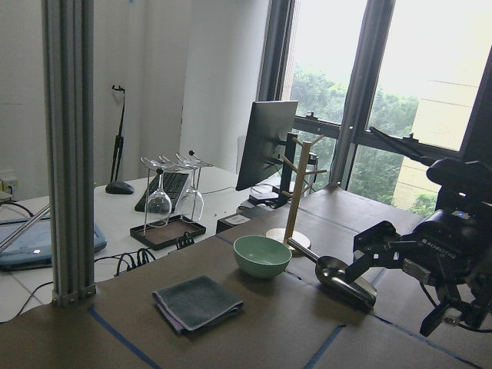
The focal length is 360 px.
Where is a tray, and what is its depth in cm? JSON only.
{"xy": [157, 238], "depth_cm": 107.3}
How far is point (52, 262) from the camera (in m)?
0.59
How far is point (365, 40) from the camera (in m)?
1.43
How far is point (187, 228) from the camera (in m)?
1.16
